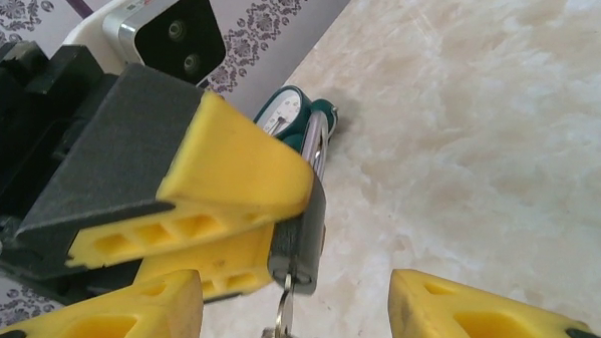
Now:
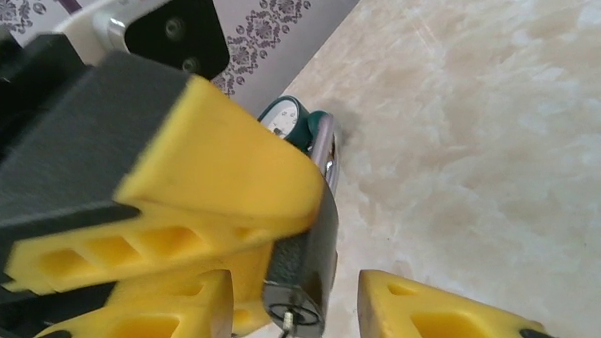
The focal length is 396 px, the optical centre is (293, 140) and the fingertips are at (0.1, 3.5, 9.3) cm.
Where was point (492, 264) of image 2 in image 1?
[484, 234]
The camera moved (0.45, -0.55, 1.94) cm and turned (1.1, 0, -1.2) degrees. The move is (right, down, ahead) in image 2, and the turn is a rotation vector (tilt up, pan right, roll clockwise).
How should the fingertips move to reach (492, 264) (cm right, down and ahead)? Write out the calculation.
Match in image 1: (484, 234)
Lens distortion: small
With the camera's turn undone = (484, 234) rotated by (-1.1, 0, 1.2) degrees = (483, 246)
Disparity in y = 246 - 264 = -18 px
Pixels from centre = 246 - 140 = 106 px
Depth = (focal length * move down - pixels from centre * move ahead) / disparity = (396 * (-0.55) - 106 * 1.94) / (-18) = (-217.8 - 205.64) / (-18) = -423.44 / (-18) = 23.5 cm
Right of the camera ≈ 11.9 cm
Down from the camera ≈ 7.5 cm
From the fingertips = (right, down, depth) - fingertips = (11.9, 7.5, 23.5) - (0.1, 3.5, 9.3) = (11.8, 4.0, 14.2) cm
Would closing now pinch that exact spot? no
